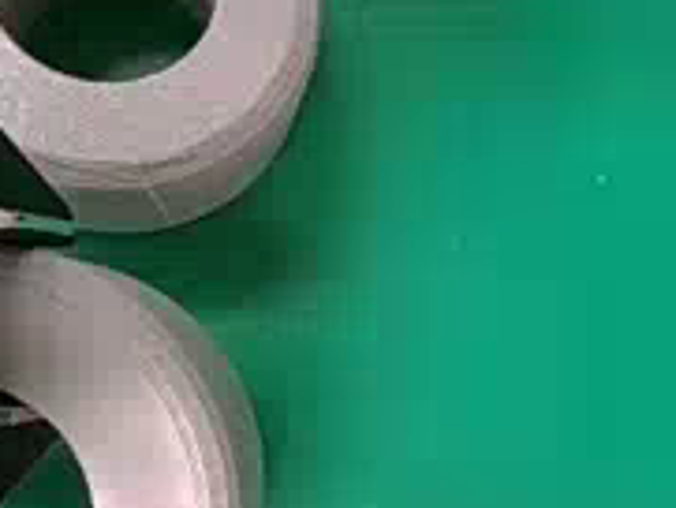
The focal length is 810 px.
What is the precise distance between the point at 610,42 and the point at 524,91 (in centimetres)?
3.7

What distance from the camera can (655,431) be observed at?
0.816 ft

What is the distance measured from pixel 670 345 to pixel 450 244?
0.264 ft

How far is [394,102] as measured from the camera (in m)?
0.25

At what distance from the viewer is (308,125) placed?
24.8 cm

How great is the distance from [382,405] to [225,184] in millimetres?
79

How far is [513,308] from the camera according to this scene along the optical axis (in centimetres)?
24.8

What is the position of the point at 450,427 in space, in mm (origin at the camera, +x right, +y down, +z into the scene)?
(34, 53, 240)

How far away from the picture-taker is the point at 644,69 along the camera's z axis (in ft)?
0.88

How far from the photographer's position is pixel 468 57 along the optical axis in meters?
0.26

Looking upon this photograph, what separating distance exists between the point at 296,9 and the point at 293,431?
11.6cm

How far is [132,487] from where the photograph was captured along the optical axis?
0.14m

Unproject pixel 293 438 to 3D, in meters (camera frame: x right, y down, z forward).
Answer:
(-0.013, 0.054, 0.234)

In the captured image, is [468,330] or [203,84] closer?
[203,84]

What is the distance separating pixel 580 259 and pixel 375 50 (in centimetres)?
9.2

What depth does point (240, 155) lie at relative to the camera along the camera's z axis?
199 mm

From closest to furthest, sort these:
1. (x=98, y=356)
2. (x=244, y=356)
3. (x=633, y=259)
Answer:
(x=98, y=356)
(x=244, y=356)
(x=633, y=259)

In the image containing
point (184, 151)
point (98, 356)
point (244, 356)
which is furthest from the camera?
point (244, 356)

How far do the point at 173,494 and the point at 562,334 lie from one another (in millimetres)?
149

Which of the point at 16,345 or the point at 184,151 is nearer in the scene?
the point at 16,345

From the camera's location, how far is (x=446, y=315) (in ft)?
0.80

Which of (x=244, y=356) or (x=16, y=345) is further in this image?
(x=244, y=356)

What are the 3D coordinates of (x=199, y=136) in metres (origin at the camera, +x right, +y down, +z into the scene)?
(-0.031, -0.026, 0.187)
